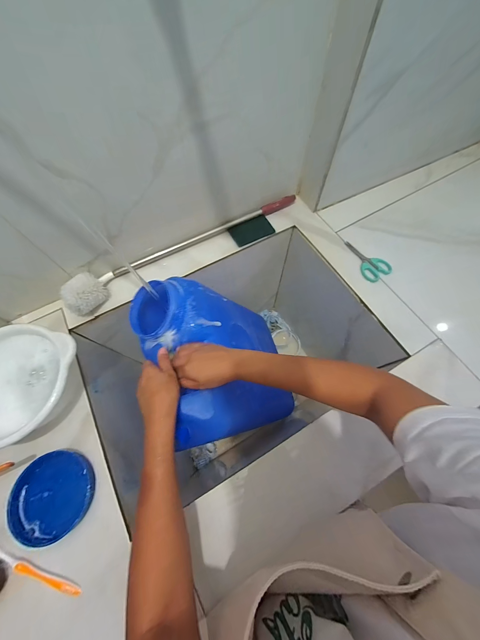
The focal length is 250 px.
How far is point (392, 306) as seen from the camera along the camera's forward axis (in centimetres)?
52.8

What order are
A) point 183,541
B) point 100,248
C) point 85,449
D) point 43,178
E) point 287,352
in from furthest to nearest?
point 287,352
point 100,248
point 85,449
point 43,178
point 183,541

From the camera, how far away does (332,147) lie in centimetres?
49.9

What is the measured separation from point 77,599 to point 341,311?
28.27 inches

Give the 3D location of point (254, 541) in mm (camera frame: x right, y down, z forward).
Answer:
(22, 347, 385)

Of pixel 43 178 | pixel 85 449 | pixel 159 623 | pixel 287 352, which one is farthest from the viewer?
pixel 287 352

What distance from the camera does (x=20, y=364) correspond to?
1.434 ft

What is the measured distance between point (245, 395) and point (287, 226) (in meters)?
0.432

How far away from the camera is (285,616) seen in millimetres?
223

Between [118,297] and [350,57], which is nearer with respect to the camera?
[350,57]

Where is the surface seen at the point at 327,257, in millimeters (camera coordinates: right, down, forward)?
(211, -150, 589)

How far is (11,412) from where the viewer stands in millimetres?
411

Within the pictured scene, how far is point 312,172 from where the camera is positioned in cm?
57.9

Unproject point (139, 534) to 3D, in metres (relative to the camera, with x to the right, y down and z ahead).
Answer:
(-0.115, 0.247, 0.282)

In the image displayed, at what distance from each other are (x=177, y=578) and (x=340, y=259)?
0.610m

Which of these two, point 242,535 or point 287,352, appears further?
point 287,352

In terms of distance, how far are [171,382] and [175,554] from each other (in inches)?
7.91

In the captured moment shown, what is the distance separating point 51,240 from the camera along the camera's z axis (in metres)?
0.457

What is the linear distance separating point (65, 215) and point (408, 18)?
3.067 ft

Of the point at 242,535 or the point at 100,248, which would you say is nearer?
the point at 242,535

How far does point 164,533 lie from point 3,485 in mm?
353

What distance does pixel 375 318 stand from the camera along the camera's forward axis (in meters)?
0.529

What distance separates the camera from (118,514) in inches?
15.53
